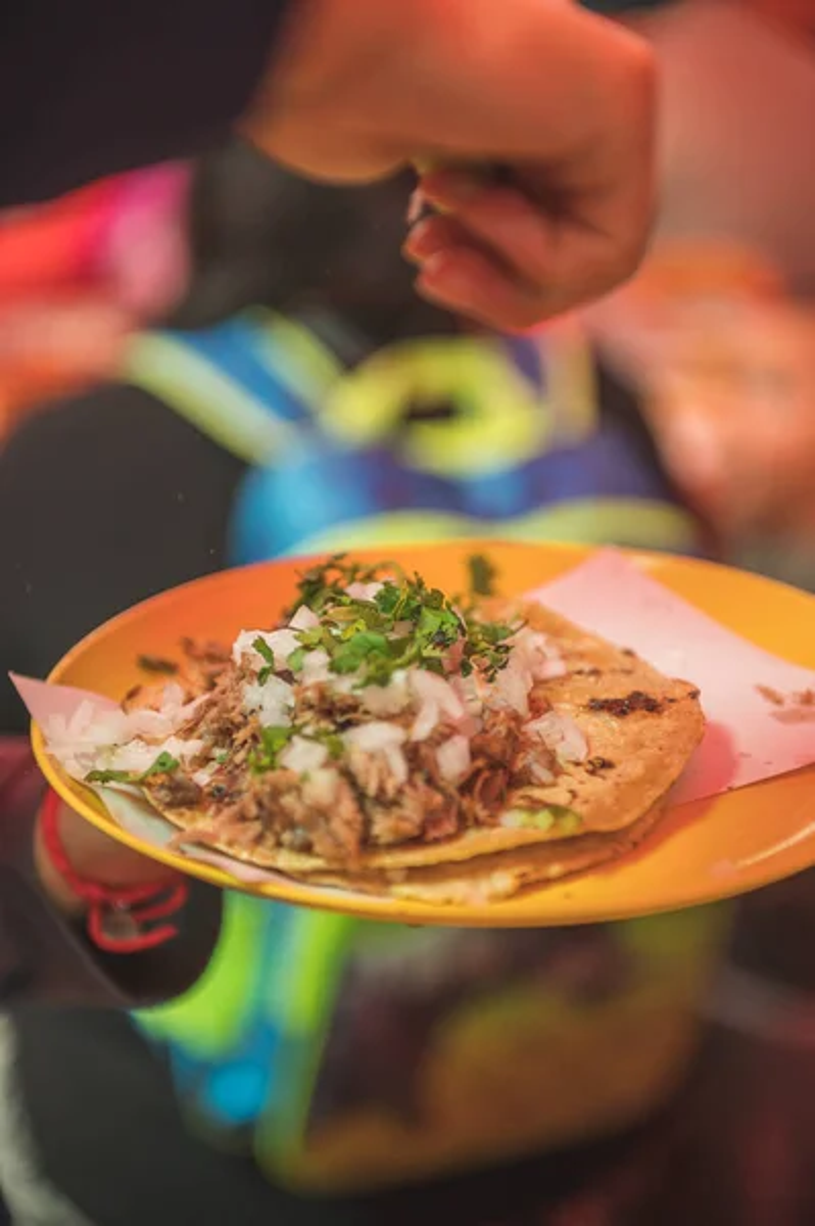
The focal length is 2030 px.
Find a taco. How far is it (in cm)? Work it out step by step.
Pixel: (403, 736)
Edge pixels: (54, 748), (697, 742)
Span in the image = √((697 - 54)² + (748 - 742)²) = 643 px
Actual span ≈ 13.5 cm
Distance from the camera = focal length × actual span / span in the image = 2030 × 13.5 / 643 = 42.6 cm
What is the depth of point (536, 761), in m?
0.439
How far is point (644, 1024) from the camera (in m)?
0.516
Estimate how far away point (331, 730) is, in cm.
41.3
